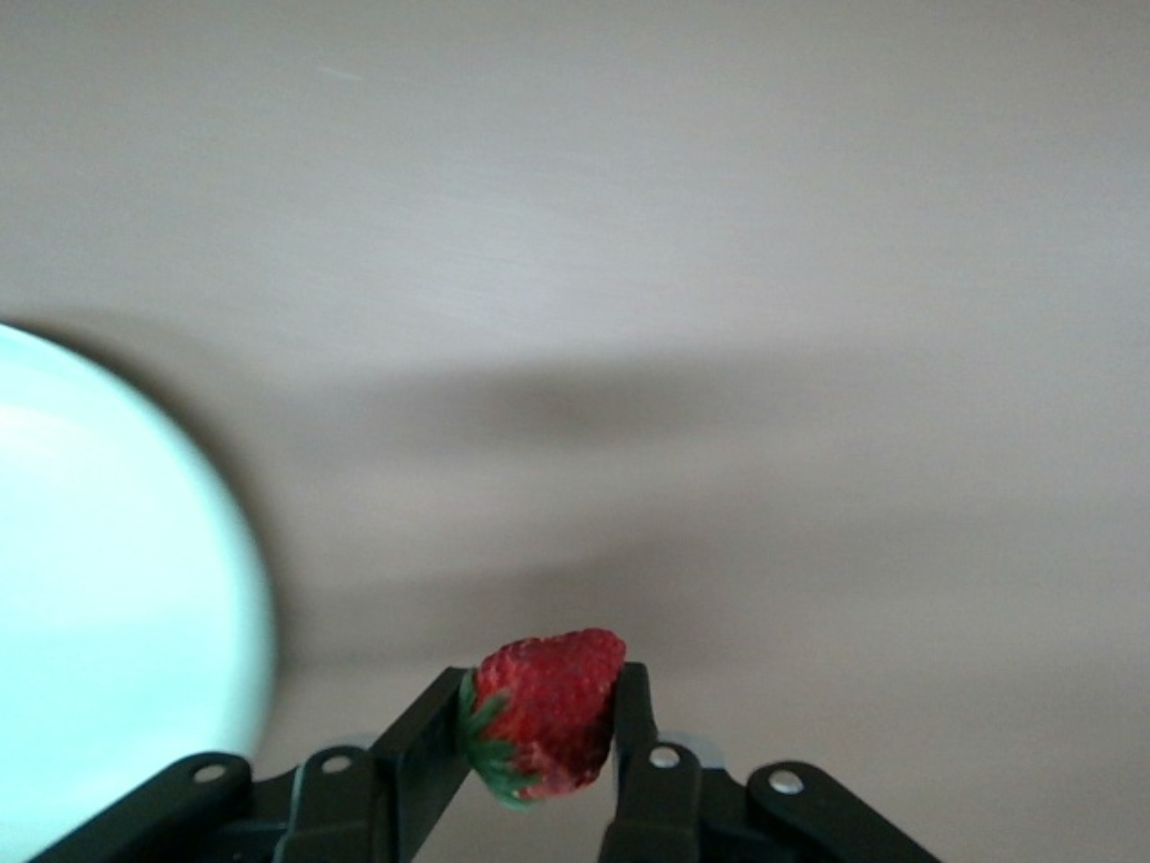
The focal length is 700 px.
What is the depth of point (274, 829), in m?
0.104
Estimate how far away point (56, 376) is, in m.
0.217
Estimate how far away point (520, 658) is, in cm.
14.0
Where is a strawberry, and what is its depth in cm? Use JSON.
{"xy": [545, 711], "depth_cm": 13.3}
